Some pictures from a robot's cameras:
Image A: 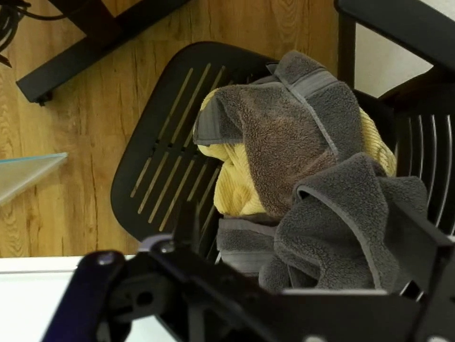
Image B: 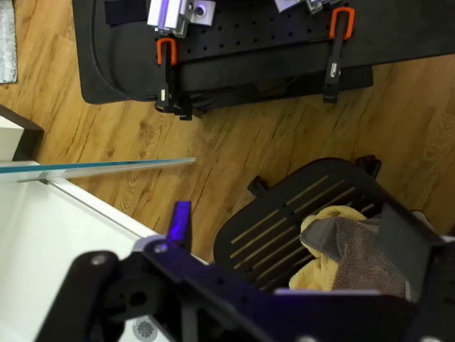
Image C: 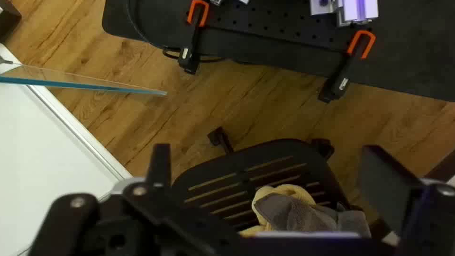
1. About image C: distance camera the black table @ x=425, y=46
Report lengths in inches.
Its depth is about 21.3 inches.
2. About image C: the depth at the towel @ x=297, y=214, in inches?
The camera is 28.3 inches from the towel @ x=297, y=214.
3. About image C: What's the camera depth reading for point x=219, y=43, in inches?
It's roughly 22.6 inches from the lens.
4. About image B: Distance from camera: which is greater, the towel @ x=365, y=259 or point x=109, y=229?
Probably point x=109, y=229.
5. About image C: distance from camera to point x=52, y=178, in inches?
Its depth is about 53.5 inches.
